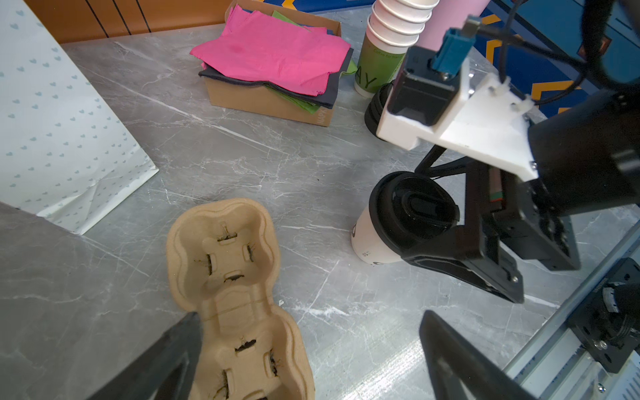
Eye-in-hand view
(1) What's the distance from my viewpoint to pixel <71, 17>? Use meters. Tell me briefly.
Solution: Pixel <71, 17> sits 0.389 metres from the camera.
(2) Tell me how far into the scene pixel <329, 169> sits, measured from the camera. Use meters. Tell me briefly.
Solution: Pixel <329, 169> has a depth from the camera of 0.366 metres.
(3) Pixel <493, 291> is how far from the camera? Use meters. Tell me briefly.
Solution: The depth at pixel <493, 291> is 0.160 metres.
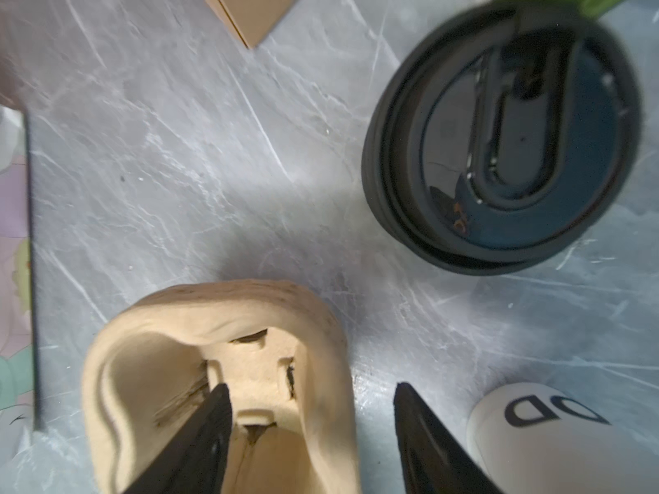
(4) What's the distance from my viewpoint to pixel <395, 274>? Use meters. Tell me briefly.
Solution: Pixel <395, 274> sits 0.154 metres from the camera.
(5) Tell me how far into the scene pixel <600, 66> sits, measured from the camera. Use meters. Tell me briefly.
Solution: Pixel <600, 66> has a depth from the camera of 0.083 metres.
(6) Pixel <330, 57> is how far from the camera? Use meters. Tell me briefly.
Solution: The depth at pixel <330, 57> is 0.144 metres.
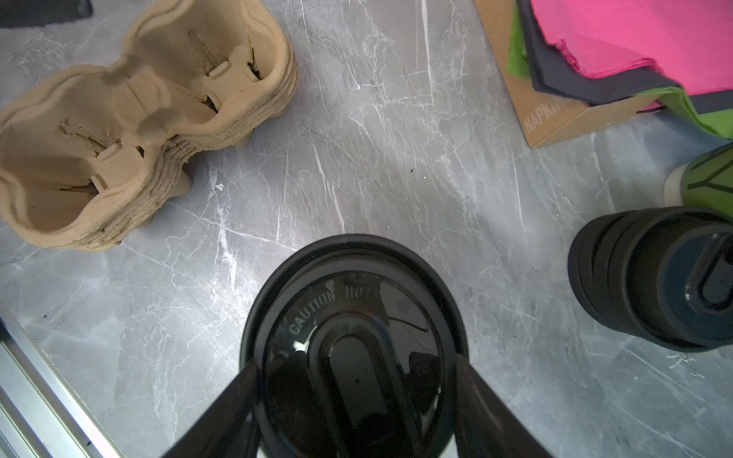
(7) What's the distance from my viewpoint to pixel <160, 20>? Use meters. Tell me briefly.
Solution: Pixel <160, 20> sits 0.184 metres from the camera.
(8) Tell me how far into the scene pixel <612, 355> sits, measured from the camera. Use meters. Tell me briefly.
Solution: Pixel <612, 355> has a depth from the camera of 0.202 metres.
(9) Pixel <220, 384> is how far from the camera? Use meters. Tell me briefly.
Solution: The depth at pixel <220, 384> is 0.210 metres.
